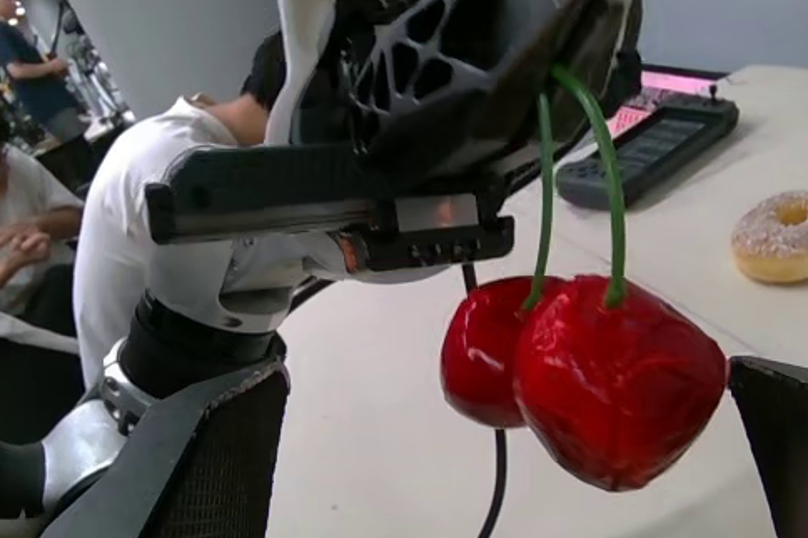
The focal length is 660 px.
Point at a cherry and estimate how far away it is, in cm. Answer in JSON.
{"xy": [620, 383], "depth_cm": 7.7}
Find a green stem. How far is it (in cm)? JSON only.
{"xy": [615, 294], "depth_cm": 8.3}
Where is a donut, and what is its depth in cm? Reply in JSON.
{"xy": [797, 233], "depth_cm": 44.9}
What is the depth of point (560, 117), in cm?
8.7
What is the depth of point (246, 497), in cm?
8.0
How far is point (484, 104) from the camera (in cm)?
8.4
